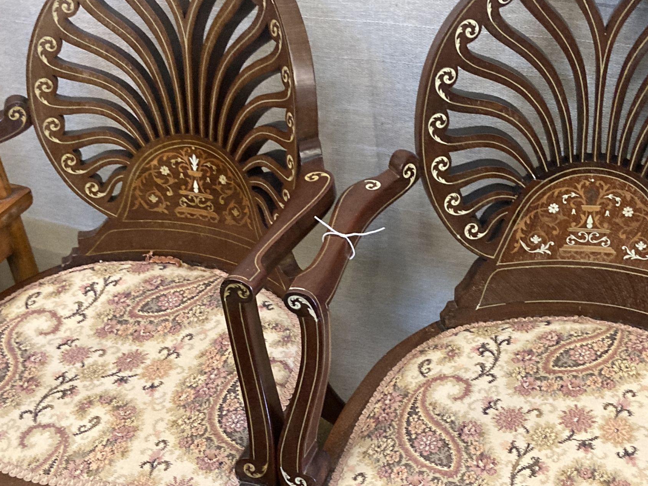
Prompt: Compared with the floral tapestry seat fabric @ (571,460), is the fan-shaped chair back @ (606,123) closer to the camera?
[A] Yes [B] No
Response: B

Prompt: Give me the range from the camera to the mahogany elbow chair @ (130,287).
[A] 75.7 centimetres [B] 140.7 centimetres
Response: B

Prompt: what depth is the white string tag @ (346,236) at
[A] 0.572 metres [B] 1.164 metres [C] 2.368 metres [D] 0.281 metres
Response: B

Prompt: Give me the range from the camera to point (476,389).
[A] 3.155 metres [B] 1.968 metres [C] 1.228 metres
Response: C

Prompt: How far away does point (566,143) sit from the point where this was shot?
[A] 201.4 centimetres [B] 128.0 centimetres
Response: B

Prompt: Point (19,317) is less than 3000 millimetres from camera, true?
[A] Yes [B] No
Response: A

